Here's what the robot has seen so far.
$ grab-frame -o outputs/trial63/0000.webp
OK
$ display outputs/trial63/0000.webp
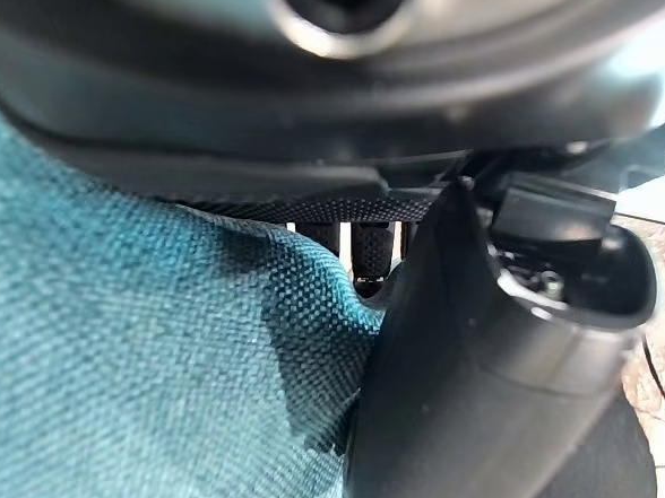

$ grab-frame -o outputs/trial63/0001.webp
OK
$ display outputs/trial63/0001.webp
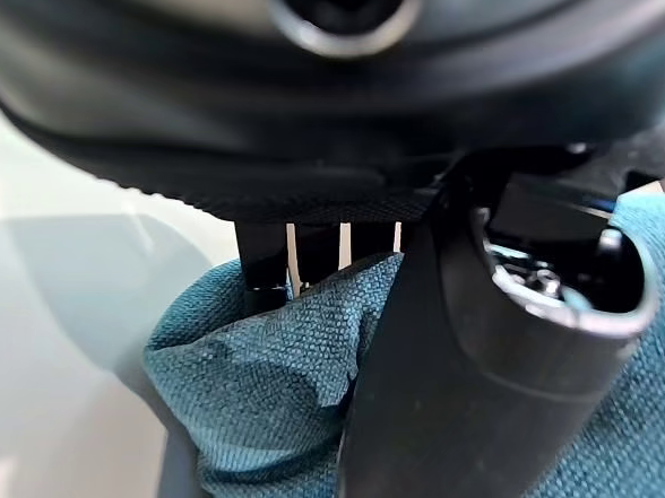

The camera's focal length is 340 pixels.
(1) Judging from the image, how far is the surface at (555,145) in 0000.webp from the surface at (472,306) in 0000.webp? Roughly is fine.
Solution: 0.03 m.
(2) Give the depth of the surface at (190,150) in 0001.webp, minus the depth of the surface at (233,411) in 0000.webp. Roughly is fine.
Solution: -0.03 m.
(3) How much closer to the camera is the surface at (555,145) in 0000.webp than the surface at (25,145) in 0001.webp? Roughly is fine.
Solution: 0.08 m.
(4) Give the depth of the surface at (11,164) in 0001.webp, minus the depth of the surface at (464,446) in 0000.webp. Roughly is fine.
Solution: 0.07 m.
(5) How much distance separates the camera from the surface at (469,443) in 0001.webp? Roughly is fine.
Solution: 0.07 m.
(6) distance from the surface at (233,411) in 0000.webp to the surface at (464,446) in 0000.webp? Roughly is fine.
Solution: 0.05 m.
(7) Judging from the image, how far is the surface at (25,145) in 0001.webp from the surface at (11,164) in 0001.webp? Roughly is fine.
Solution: 0.01 m.
